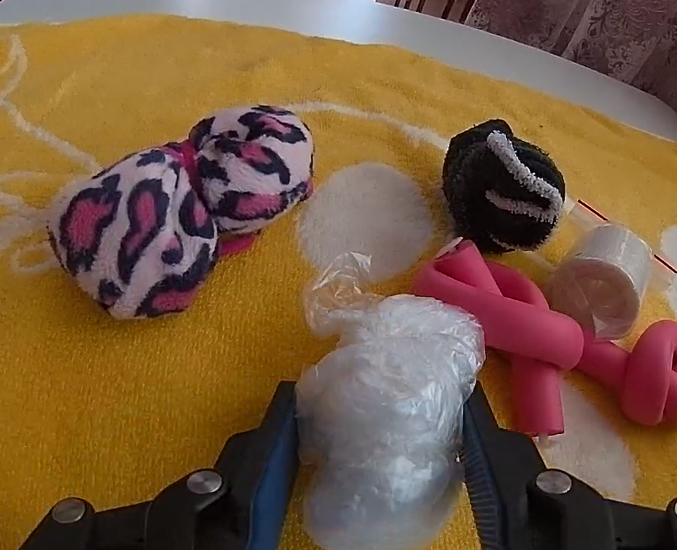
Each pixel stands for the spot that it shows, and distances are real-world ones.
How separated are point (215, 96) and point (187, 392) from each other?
16.0cm

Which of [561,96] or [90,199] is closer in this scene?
[90,199]

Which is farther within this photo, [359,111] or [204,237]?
[359,111]

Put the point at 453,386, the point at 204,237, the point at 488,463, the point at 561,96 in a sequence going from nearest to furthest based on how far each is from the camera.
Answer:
the point at 488,463 < the point at 453,386 < the point at 204,237 < the point at 561,96

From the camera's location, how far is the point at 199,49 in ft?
0.826

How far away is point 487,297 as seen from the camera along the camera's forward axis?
0.138 m

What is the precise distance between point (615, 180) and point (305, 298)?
0.801 ft

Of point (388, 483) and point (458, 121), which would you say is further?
point (458, 121)

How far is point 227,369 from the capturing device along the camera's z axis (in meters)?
0.134

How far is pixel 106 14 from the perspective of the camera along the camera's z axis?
0.922ft

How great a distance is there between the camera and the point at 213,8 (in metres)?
0.311

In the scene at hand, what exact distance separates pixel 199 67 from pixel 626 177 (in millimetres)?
293

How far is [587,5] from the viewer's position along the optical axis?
0.477 metres

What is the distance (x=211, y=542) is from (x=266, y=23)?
33.3 cm

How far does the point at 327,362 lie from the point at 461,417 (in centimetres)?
3.4

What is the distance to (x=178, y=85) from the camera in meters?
0.224

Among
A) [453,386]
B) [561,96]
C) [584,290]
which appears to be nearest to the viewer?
[453,386]

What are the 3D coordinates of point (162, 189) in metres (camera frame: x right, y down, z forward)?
(-0.048, -0.023, 0.118)

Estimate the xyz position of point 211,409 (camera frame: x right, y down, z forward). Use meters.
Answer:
(-0.036, 0.038, 0.125)

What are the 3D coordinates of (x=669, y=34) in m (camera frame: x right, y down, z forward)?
(0.419, -0.315, 0.430)

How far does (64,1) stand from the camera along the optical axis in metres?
0.289

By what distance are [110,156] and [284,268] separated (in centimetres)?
9.4

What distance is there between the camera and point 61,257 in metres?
0.121
